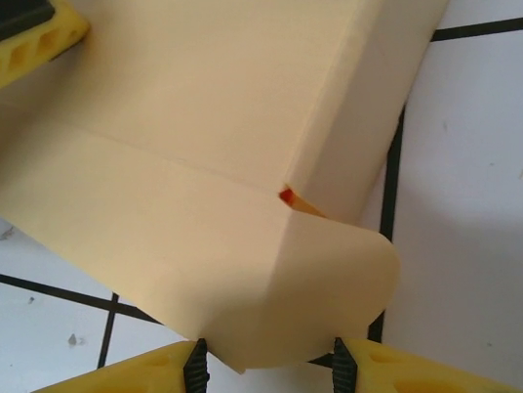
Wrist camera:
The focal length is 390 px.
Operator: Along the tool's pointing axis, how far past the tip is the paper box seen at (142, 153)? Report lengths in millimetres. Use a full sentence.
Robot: The along-axis distance from the fingertips to the paper box seen at (142, 153) works out to 34 millimetres.
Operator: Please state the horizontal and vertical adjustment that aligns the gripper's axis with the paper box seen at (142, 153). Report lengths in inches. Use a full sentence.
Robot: Aligning the claw with the paper box seen at (142, 153) in the gripper's own frame takes 1.4 inches to the left and 1.6 inches up.
